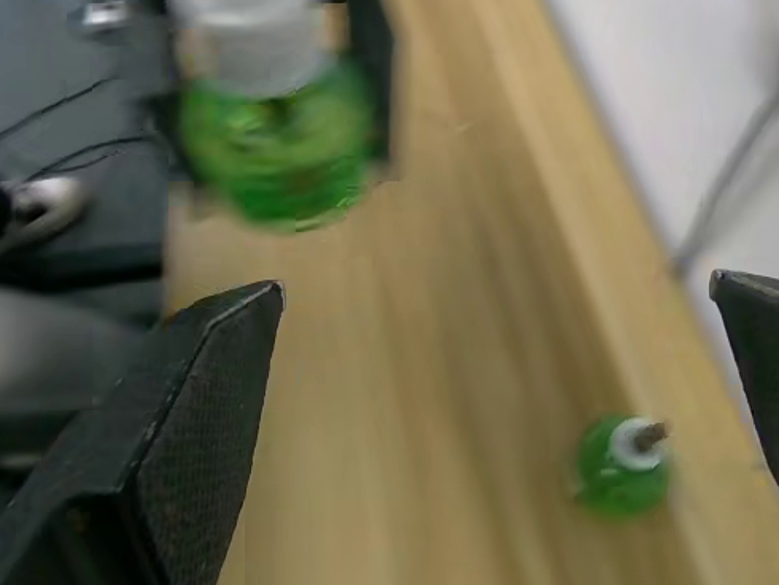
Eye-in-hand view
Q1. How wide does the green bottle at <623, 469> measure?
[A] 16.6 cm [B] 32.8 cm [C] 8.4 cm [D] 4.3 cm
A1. [D]

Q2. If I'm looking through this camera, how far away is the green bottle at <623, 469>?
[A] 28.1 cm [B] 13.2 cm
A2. [A]

